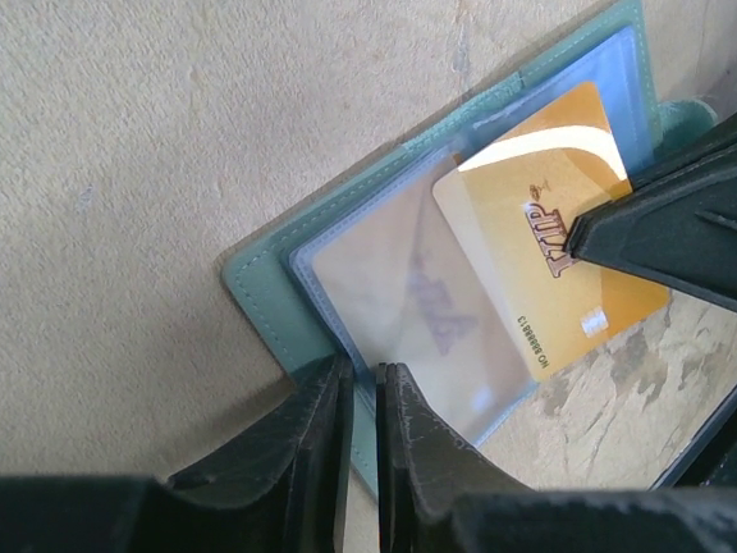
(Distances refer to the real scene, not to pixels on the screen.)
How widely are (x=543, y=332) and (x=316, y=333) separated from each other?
7.5 centimetres

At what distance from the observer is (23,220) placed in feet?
0.364

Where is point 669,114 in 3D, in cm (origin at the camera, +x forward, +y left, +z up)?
(20.2, -11.3, 6.1)

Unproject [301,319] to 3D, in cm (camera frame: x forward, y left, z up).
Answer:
(14.7, 1.8, -1.1)

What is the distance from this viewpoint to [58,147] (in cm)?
11.1

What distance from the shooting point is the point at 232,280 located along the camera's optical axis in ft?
0.445

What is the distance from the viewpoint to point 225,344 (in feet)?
0.455

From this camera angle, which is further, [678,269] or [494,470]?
[678,269]

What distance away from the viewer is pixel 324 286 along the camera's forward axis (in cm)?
14.4

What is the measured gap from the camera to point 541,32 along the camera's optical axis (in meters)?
0.166

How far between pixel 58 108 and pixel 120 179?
1.7 centimetres

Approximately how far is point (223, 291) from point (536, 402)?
0.131m

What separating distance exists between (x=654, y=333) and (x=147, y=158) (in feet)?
0.713

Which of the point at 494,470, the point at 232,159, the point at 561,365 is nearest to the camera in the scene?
the point at 494,470

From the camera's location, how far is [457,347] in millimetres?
166

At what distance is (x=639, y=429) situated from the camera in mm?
253

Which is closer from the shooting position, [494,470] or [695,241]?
[494,470]

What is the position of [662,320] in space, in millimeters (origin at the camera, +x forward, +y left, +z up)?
(240, -131, -20)

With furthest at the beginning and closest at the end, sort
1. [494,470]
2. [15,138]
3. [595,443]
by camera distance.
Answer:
1. [595,443]
2. [15,138]
3. [494,470]

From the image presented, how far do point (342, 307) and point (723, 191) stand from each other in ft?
0.380

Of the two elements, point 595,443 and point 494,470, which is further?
point 595,443

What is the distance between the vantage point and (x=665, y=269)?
166mm
